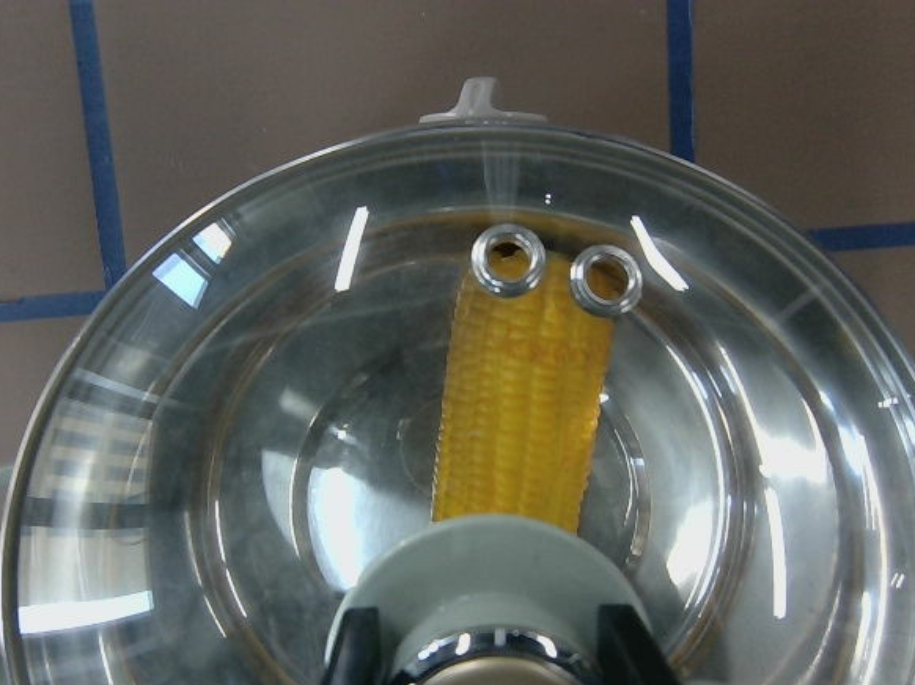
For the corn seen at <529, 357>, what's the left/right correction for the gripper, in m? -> 0.016 to the right
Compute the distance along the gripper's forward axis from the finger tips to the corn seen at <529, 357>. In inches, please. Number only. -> 2.4
